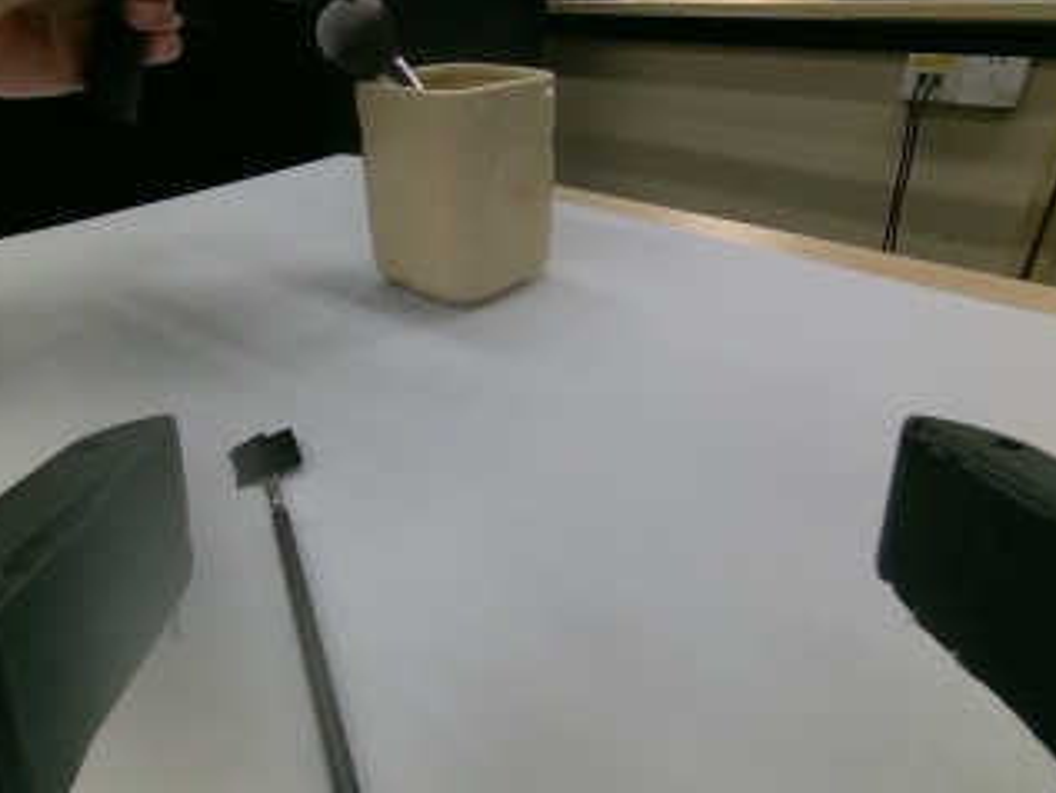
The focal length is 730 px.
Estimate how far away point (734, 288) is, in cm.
39.2
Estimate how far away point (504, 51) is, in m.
1.29
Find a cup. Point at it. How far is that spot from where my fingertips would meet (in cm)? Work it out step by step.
Where the fingertips would meet: at (525, 434), depth ≈ 11.2 cm
Cup: at (458, 134), depth ≈ 33.1 cm
Ahead = object depth − fingertip depth = 33.1 − 11.2 = 21.9 cm
Right of the fingertips ≈ -1.4 cm
Down from the fingertips ≈ -12.4 cm
Straight-line distance = √(ahead² + right² + down²) = √(21.9² + (-1.4)² + (-12.4)²) = 25.2 cm
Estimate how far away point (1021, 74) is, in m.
1.13
